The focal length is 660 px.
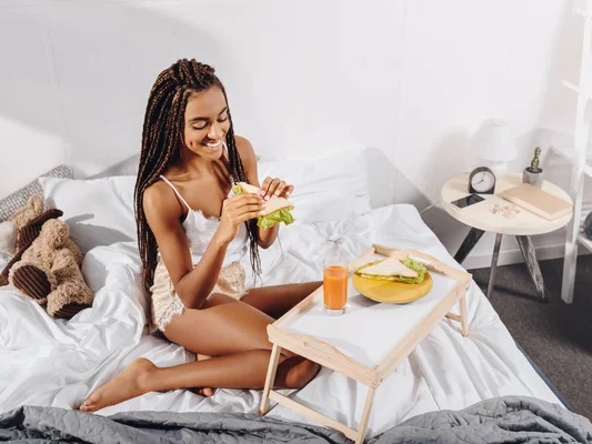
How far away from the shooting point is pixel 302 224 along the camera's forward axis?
8.63 feet

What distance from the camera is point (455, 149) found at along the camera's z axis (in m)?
2.96

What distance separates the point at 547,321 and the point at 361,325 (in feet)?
4.50

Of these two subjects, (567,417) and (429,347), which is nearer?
(567,417)

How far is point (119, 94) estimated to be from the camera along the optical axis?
2.51 m

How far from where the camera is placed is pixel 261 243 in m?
2.04

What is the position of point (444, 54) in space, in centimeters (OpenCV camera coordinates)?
(62, -70, 275)

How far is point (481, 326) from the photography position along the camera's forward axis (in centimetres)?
212

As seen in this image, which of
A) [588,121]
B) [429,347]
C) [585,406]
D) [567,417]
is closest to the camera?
[567,417]

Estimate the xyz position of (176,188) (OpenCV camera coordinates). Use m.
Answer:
(-0.34, -0.10, 1.85)

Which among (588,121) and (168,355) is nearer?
(168,355)

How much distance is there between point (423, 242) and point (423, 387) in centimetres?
86

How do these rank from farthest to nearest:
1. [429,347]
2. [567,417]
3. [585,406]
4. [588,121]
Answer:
[588,121], [585,406], [429,347], [567,417]

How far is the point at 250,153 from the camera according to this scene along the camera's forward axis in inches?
81.6

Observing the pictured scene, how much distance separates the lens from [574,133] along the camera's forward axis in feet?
9.69

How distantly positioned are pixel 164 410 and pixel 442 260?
1.18 metres

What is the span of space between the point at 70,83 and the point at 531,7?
1879 millimetres

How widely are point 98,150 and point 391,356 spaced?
59.9 inches

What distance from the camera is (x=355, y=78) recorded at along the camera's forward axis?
2712mm

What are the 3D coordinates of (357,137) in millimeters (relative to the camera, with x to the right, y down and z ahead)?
(262, -364, 2828)

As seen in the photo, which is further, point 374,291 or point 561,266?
point 561,266

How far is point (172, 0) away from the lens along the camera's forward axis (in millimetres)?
2425

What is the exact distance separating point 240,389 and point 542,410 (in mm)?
811
